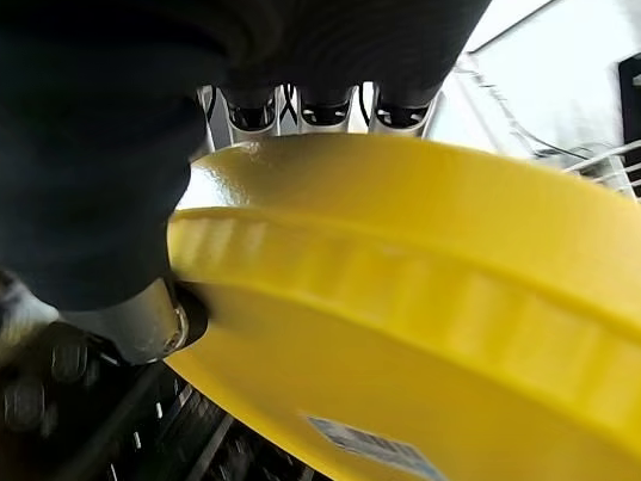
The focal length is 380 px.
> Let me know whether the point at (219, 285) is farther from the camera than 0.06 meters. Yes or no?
Yes.
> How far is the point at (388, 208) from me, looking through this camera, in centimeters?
8.2 centimeters.
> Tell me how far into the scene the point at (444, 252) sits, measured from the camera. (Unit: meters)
0.075 meters.
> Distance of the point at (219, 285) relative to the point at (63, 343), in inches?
4.4 inches.
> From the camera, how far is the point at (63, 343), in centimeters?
15.7 centimeters.
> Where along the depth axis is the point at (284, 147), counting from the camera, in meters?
0.100 meters.
